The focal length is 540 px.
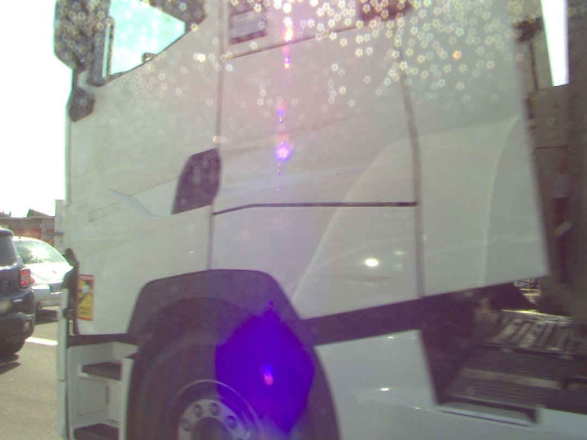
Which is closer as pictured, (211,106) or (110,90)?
(211,106)

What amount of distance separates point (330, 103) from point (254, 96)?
1.26 ft

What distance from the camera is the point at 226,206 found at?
8.06ft

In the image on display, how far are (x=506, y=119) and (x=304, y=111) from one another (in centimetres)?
80

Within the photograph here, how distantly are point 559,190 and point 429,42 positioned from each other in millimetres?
698

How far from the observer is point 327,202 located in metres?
2.22

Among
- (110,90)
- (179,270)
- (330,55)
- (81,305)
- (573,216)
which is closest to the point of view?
(573,216)

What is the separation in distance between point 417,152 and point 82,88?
6.03 feet

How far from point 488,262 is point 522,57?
0.68m

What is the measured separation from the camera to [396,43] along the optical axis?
6.76ft

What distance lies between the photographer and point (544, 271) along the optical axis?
1.79 m

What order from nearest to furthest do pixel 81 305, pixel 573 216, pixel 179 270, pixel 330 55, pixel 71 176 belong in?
1. pixel 573 216
2. pixel 330 55
3. pixel 179 270
4. pixel 71 176
5. pixel 81 305

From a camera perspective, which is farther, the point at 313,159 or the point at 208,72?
the point at 208,72

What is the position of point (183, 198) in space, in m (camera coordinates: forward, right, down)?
(2.56, -0.54, -0.10)

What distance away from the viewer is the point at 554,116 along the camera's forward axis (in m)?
2.37

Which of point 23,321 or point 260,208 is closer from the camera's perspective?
point 260,208

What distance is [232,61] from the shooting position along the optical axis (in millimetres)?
2457

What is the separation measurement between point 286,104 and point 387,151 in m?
0.50

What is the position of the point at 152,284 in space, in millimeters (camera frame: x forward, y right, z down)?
(2678, -715, 311)

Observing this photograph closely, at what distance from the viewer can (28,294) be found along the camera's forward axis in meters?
6.32

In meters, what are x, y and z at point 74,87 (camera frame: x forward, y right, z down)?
(2.92, -1.21, -0.70)

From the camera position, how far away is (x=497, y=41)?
6.17ft

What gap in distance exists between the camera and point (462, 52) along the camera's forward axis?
1.94 metres
